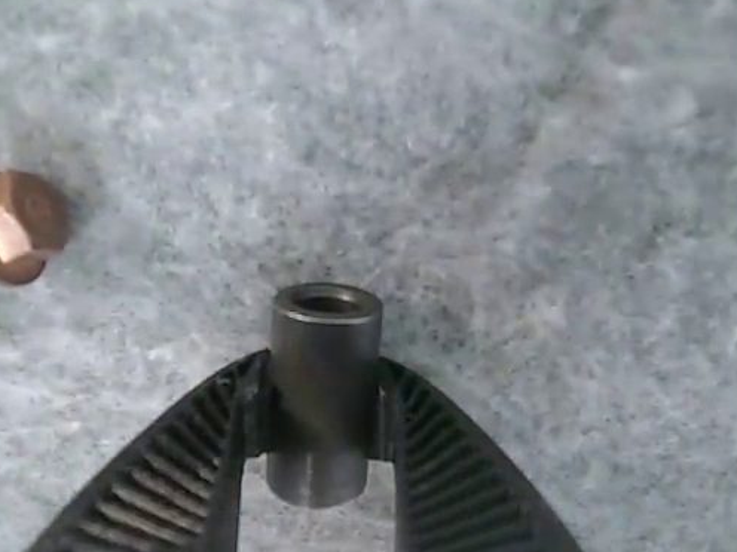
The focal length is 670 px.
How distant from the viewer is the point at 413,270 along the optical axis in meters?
0.12

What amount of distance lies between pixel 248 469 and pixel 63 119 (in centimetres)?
7.3

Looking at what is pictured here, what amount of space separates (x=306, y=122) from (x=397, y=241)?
1.03 inches

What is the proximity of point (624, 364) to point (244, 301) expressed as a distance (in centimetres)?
7.2

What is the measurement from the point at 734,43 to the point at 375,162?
0.06 m

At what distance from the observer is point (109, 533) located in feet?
0.28

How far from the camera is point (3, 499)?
13.5 cm

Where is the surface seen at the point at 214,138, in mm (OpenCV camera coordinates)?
(-26, -24, 114)

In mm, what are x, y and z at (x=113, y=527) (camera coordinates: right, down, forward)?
(-32, 32, 85)

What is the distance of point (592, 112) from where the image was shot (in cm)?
11.3

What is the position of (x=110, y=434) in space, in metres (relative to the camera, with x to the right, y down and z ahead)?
(-0.050, 0.031, 0.130)

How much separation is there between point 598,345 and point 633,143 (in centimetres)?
3.7

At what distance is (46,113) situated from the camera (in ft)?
0.37

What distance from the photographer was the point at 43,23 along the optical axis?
0.355ft

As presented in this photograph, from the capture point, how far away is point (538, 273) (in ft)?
0.40

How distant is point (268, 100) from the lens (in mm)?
112

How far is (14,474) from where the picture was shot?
133mm

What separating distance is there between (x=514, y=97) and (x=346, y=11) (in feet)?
0.10
